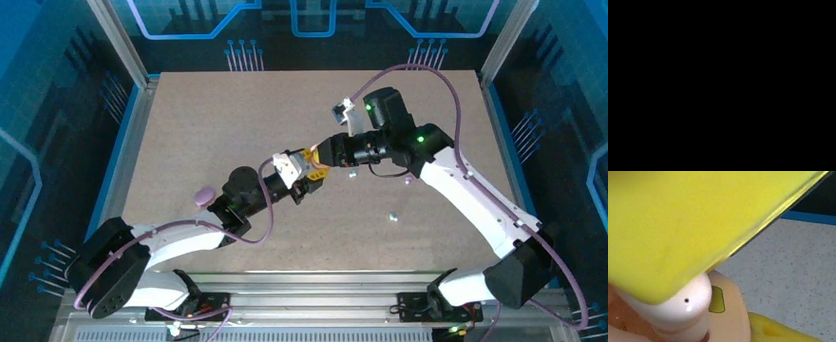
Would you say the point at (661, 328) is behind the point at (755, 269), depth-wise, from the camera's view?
no
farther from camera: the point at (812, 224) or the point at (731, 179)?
the point at (812, 224)
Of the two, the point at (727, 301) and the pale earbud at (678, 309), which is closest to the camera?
the pale earbud at (678, 309)
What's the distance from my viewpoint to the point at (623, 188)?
4.4 centimeters
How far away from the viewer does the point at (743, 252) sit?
57.9 centimeters
